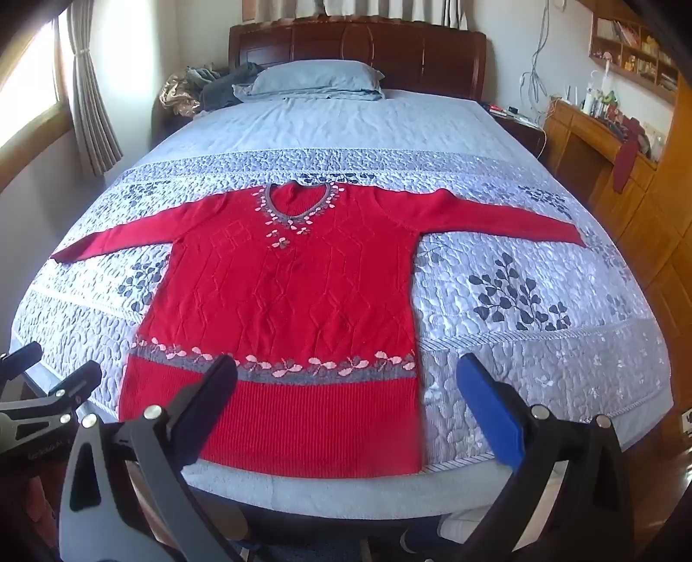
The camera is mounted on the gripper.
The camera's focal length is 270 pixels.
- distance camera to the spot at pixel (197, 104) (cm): 127.6
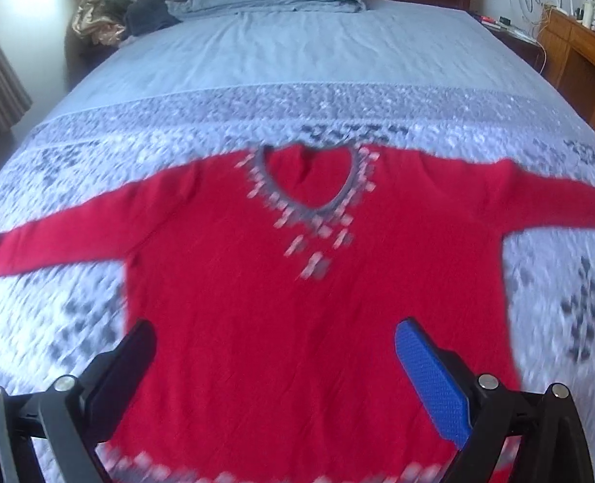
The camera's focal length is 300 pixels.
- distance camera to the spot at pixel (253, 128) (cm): 49.8
